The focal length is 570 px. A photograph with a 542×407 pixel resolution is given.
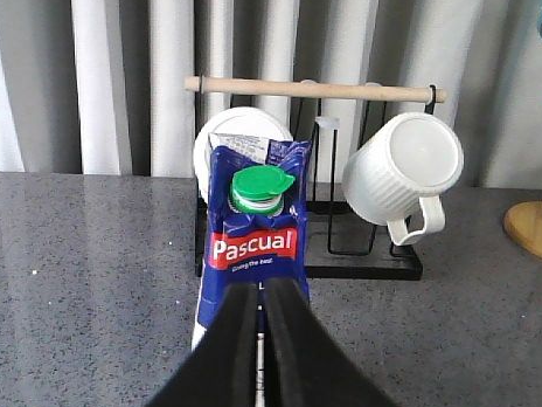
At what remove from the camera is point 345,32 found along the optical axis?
2.115 feet

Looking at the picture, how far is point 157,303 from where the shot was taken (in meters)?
0.518

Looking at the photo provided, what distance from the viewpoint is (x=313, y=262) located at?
580mm

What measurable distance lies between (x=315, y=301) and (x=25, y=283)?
26.5 cm

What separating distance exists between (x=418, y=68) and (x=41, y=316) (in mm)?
490

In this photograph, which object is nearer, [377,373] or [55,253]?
[377,373]

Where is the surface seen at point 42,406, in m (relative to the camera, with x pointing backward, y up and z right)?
(-0.416, -0.142, -0.161)

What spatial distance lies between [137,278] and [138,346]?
0.088 meters

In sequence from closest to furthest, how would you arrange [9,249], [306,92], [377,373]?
[377,373], [306,92], [9,249]

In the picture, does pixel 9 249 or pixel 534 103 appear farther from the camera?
pixel 534 103

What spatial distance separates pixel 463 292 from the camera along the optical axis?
1.862ft

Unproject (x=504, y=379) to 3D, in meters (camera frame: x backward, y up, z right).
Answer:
(-0.470, -0.141, 0.187)

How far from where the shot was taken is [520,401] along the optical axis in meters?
0.452

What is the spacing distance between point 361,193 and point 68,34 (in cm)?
39.5

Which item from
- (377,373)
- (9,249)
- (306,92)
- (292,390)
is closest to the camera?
(292,390)

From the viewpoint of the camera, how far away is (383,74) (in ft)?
2.355

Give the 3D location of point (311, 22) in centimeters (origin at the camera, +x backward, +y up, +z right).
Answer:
(-66.2, 21.1, 4.7)

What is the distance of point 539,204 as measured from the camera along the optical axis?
28.07 inches

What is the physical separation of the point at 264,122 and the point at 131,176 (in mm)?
296

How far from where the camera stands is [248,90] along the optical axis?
1.725 ft

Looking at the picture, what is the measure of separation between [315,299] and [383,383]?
105mm

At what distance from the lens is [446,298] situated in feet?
1.824

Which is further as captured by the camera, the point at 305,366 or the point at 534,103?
the point at 534,103
